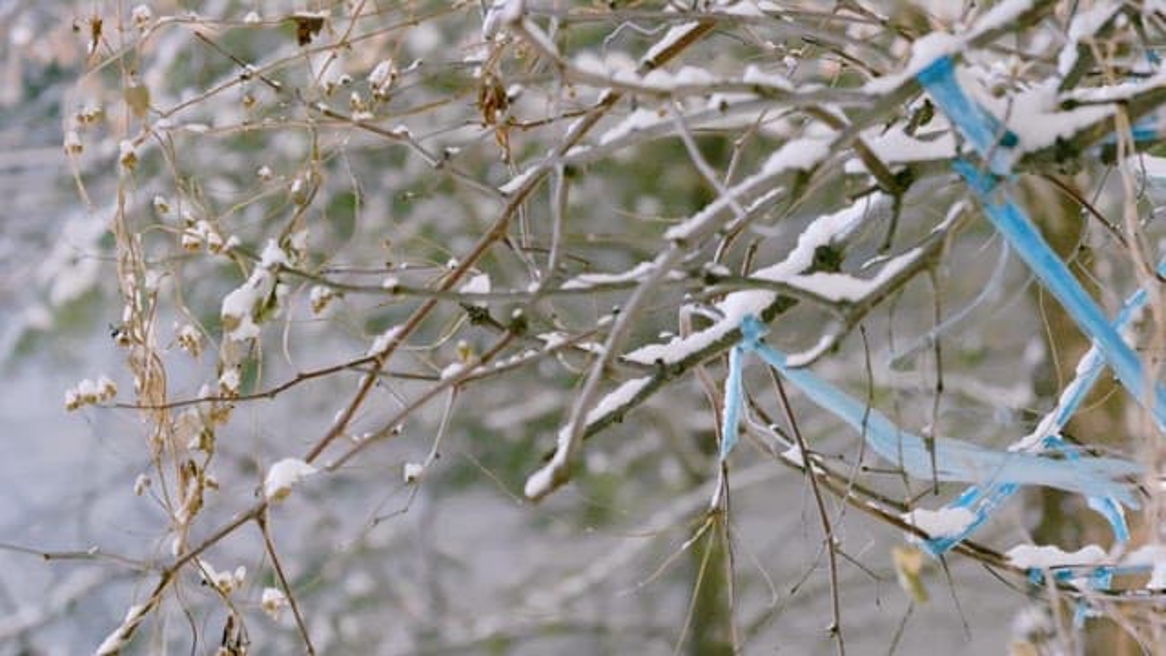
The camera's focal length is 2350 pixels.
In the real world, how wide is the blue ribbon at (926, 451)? roughly 0.02m
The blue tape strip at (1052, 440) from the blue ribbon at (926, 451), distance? Roughly 0.22m in a straight line.
